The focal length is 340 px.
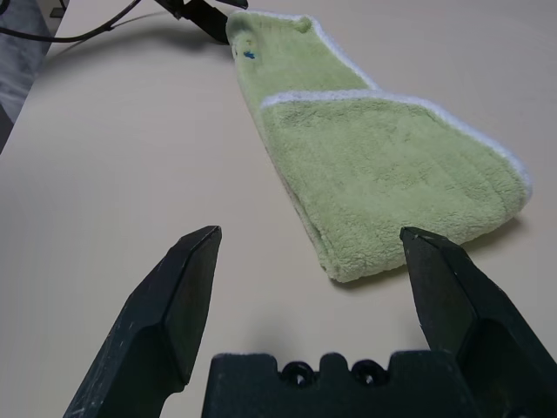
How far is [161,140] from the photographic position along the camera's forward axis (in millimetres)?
266

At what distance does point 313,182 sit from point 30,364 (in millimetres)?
166

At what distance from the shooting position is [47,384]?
14.6 centimetres

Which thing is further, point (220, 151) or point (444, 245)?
point (220, 151)

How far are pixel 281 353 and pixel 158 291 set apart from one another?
3.66 inches

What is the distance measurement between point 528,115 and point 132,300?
34.0cm

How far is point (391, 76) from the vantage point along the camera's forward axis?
0.335 meters

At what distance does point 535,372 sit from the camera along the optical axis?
63mm

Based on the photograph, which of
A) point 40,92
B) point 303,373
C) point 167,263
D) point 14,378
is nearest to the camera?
point 303,373

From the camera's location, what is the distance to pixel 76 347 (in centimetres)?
15.7

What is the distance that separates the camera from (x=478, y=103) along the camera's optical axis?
0.995 ft

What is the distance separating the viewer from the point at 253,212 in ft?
0.701

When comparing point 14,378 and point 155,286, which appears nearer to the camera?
point 155,286

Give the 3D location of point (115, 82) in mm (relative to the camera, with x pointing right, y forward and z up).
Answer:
(-155, 331, 122)

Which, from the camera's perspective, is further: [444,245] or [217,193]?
[217,193]

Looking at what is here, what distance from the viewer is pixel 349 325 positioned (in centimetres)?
16.5

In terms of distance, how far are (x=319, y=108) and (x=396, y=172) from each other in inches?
2.96

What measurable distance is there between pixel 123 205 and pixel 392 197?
16.6 centimetres

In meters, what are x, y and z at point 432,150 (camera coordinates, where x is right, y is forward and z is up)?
(0.104, 0.227, 0.039)

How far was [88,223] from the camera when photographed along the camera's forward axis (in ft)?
0.684

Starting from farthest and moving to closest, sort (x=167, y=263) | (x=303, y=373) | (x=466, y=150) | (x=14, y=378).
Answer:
(x=466, y=150) > (x=14, y=378) > (x=167, y=263) > (x=303, y=373)

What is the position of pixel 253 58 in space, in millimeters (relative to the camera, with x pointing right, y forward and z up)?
(-21, 340, 148)

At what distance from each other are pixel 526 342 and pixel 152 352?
0.077 m
